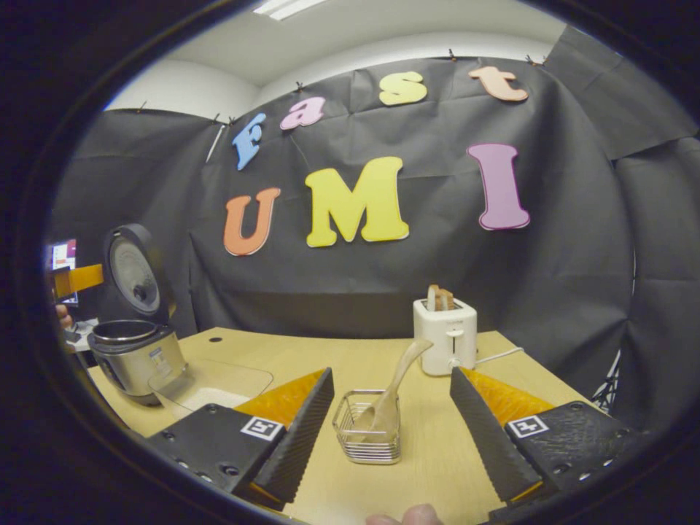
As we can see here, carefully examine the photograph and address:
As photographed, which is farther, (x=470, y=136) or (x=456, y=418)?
(x=470, y=136)

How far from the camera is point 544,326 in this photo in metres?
0.532

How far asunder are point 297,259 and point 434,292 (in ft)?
1.700

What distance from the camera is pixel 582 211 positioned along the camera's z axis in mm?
453

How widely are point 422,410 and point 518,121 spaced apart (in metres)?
0.960

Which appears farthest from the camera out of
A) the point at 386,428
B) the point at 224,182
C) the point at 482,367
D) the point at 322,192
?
the point at 224,182

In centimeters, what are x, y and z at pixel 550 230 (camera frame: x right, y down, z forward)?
(57.4, -12.8, 51.9)

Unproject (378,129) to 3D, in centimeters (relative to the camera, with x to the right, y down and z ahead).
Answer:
(7.9, -55.7, 75.5)

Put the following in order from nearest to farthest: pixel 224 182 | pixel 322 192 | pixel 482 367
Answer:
pixel 482 367 < pixel 322 192 < pixel 224 182

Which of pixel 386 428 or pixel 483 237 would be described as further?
pixel 483 237

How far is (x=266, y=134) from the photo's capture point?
101.1 cm

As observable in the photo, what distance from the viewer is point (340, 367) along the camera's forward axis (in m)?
0.563

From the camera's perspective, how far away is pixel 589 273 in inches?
17.79

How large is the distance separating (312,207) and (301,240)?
0.143 meters

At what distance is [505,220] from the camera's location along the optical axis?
577 millimetres

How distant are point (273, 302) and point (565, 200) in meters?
1.112

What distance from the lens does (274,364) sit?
60.6 cm

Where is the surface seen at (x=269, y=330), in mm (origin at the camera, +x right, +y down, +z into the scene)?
(-350, 314, 941)

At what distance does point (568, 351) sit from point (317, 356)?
0.801 meters

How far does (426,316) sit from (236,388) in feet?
1.597

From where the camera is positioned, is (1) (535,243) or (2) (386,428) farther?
(1) (535,243)

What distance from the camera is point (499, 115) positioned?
0.551 metres

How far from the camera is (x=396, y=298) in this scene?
2.367 feet
